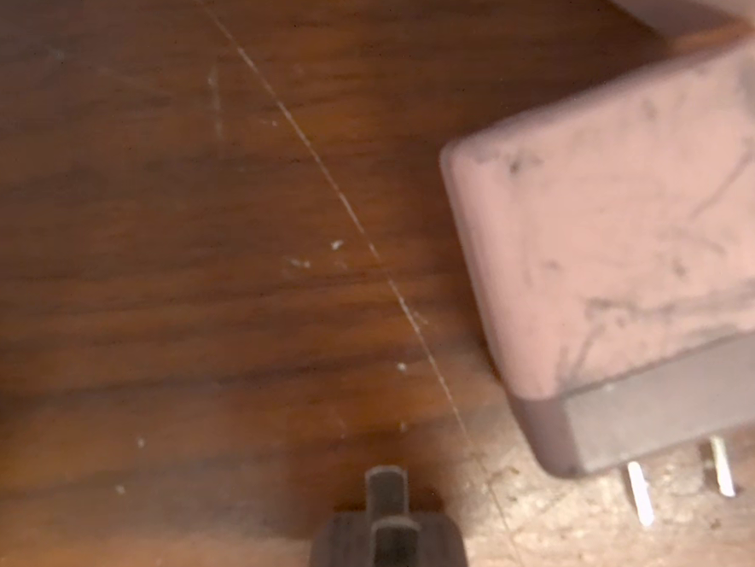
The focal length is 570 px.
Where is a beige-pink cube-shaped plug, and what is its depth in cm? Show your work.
Position in the image: (629, 200)
Opposite edges: (601, 86), (705, 434)
Apparent size = √((705 − 601)² + (434 − 86)²) = 363 px
Physical size ≈ 4.4 cm
Depth = focal length × physical size ÷ apparent size = 570 × 4.4 ÷ 363 = 6.9 cm
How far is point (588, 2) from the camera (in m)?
0.086
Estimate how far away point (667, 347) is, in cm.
7.2
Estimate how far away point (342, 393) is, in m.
0.100
